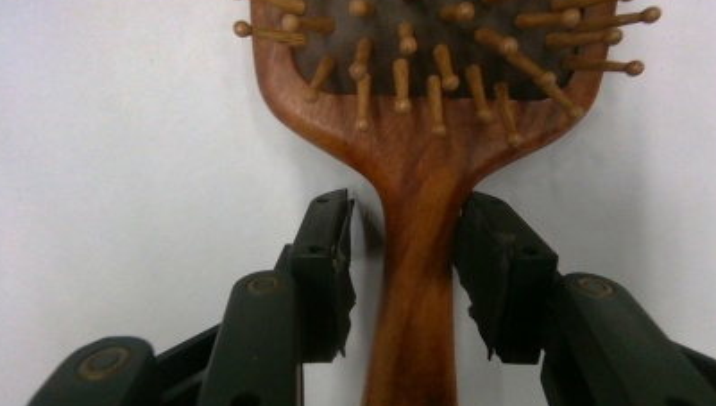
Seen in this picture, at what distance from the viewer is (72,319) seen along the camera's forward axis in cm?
11.3

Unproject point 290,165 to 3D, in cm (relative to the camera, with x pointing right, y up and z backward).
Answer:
(-1.8, 1.0, -10.6)

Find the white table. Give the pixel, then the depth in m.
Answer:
[122,122], 0.103 m

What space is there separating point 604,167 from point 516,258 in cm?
6.4

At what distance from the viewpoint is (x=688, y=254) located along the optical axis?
0.11 m

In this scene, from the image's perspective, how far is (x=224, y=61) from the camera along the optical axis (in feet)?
0.33

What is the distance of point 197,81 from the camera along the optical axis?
10.1 centimetres

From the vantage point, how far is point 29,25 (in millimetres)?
98

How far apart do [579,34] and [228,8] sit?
0.08 m

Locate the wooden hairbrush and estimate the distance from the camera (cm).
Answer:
[426,122], 7.8 cm

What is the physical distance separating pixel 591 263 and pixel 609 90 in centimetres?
5.0

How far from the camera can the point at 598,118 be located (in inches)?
4.13

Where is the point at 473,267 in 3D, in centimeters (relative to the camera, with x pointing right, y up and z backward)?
(2.4, -1.3, -7.9)

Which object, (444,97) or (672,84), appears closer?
(444,97)

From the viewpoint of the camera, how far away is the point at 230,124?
104 mm

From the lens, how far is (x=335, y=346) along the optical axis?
0.243ft

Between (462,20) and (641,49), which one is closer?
(462,20)

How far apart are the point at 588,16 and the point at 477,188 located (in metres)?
0.05
